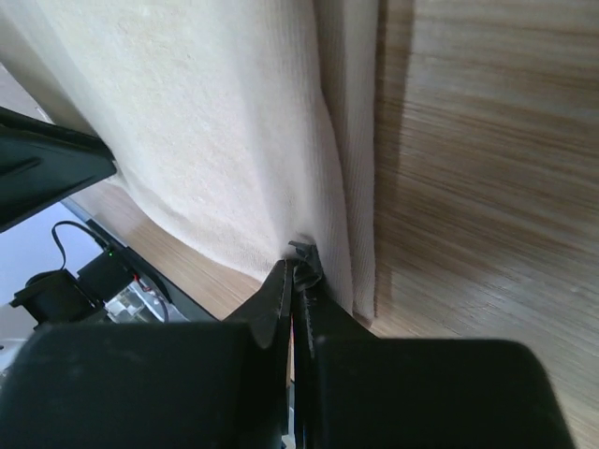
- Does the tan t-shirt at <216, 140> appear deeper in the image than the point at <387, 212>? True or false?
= true
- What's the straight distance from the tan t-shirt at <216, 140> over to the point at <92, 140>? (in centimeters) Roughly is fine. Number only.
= 13
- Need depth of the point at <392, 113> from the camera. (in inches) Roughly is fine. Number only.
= 3
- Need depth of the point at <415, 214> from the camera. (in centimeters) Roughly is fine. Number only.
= 9
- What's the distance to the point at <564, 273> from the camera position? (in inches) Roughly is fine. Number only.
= 3
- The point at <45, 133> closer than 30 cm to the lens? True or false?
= true
